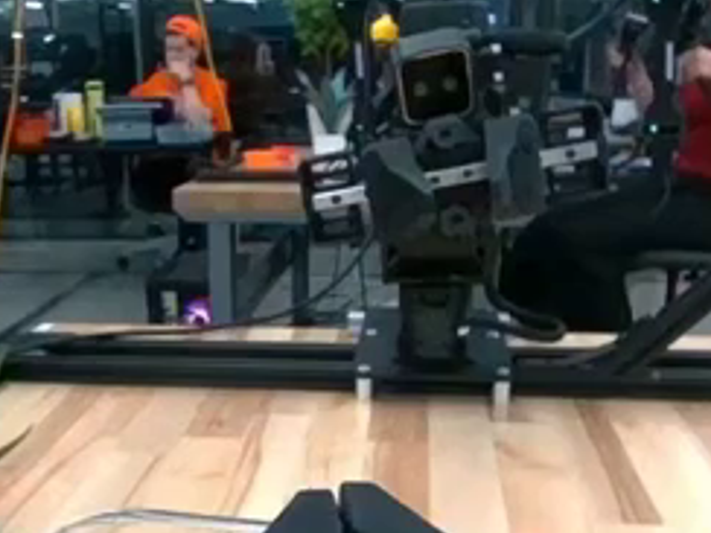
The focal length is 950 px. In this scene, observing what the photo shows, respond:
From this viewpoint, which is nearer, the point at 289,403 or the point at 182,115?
the point at 289,403

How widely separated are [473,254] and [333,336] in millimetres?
183

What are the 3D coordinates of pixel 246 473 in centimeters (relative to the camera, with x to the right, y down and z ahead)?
(-7.0, 13.1, 58.9)

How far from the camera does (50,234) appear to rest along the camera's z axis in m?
4.376

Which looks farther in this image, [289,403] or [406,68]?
[289,403]

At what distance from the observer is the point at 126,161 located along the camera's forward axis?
3.563 m

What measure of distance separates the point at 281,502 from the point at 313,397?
185 millimetres

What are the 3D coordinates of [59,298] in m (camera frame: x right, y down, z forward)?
(-1.160, 0.122, 3.596)

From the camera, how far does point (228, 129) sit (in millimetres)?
3384

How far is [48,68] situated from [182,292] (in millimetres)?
1345

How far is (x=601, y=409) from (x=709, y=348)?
0.485 ft

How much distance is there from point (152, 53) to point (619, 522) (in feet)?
11.709

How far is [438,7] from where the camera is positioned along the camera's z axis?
631 mm

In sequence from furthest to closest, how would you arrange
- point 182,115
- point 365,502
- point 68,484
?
point 182,115
point 68,484
point 365,502

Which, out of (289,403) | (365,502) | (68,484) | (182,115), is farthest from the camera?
(182,115)

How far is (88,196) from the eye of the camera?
4.356m

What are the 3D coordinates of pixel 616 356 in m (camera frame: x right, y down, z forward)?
(0.196, 0.070, 0.745)

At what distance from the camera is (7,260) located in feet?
14.182

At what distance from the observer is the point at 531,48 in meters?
0.623

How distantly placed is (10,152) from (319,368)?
309.4 centimetres

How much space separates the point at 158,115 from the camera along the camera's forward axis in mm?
3372

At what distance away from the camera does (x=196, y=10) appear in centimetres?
365.2
